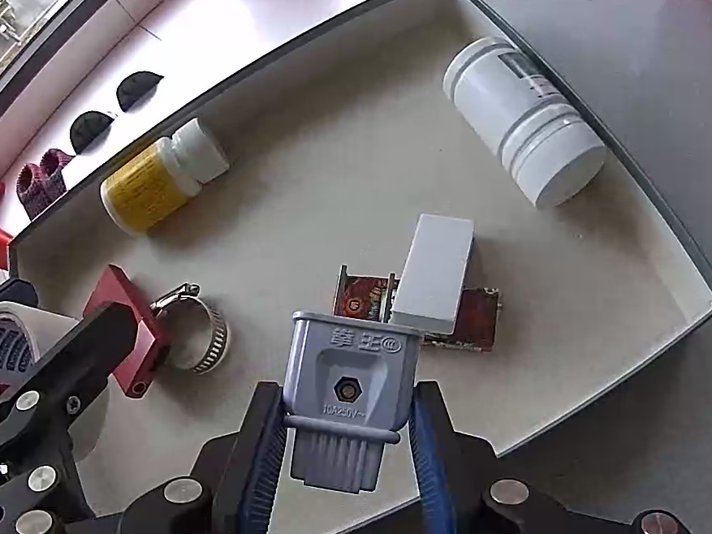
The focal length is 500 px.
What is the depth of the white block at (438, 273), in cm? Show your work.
Actual size ~ 2.3 cm
Edges: (404, 266), (463, 279)
Apparent size = sqrt((463 - 404)**2 + (279 - 266)**2) = 60 px
Distance from the camera = focal length * actual size / apparent size = 500 * 2.3 / 60 = 19.2 cm
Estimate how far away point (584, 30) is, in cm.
23.1
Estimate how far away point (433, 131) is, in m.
0.23
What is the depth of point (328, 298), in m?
0.21
